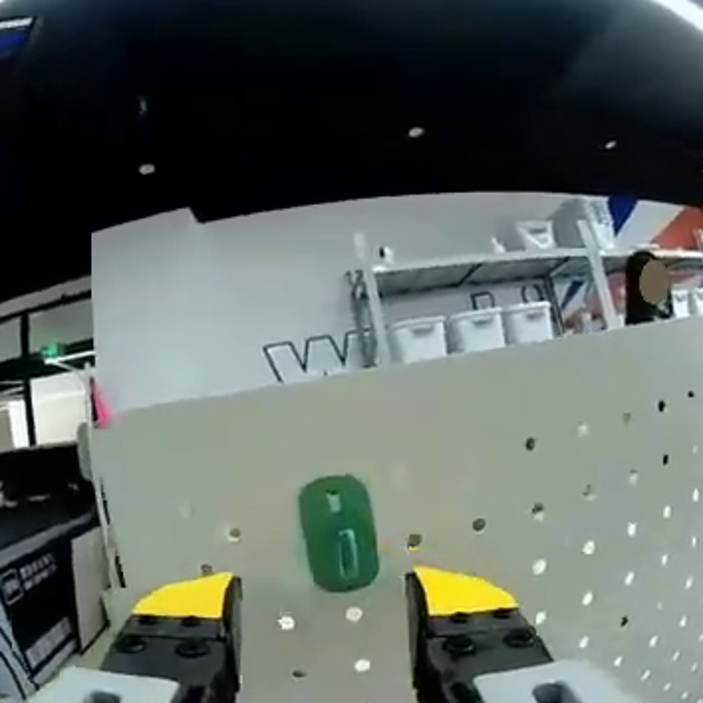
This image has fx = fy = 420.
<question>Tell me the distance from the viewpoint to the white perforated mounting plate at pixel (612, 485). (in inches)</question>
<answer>5.6 in</answer>
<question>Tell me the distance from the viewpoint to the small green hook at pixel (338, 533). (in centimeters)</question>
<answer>14.1 cm</answer>
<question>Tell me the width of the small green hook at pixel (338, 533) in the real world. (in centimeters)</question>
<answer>2.5 cm</answer>
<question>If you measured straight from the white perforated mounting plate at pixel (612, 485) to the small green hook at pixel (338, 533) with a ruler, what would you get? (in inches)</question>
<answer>4.6 in</answer>
